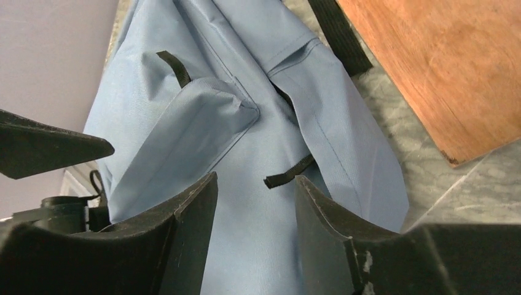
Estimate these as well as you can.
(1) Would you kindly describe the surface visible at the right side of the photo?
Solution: A speckled, stone-like surface
(2) you're the gripper. is the fabric at (258, 233) less than 6 cm from your fingertips?
Solution: No
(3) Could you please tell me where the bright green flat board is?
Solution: The flat board is brown, at the upper right
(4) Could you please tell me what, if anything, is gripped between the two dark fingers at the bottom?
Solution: Nothing clearly gripped
